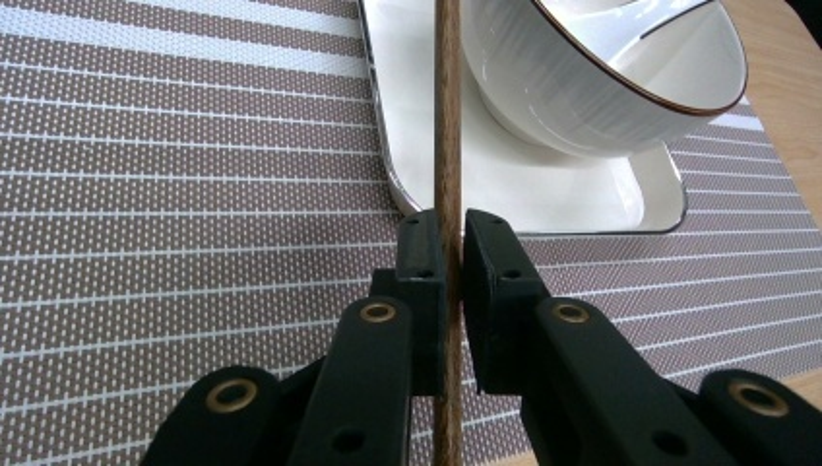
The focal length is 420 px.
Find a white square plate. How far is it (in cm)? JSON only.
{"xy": [582, 199], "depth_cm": 19.4}
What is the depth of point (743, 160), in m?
0.268
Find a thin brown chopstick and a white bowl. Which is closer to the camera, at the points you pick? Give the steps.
Thin brown chopstick: pixel (446, 117), depth ≈ 10.6 cm
White bowl: pixel (592, 88), depth ≈ 13.1 cm
Compare the depths: 10.6 < 13.1
Closer to the camera: thin brown chopstick
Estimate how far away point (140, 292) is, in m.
0.118
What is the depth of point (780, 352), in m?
0.208
